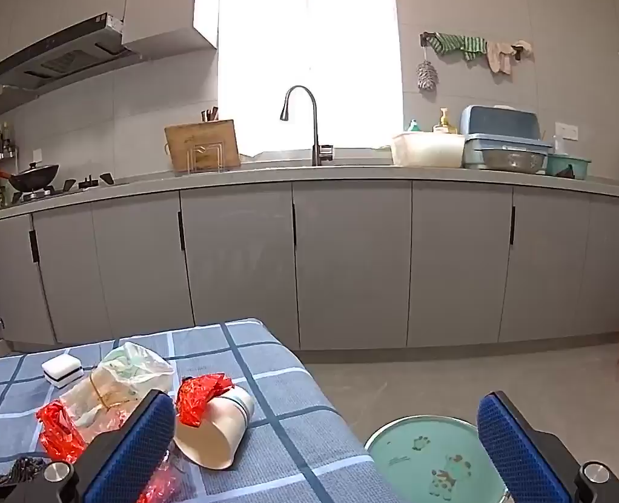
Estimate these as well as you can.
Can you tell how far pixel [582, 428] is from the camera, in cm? 88.1
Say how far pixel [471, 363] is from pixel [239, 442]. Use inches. 51.4
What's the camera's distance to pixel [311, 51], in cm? 174.1
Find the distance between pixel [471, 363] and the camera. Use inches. 54.6
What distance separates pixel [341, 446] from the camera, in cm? 35.3
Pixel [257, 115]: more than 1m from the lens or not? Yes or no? Yes
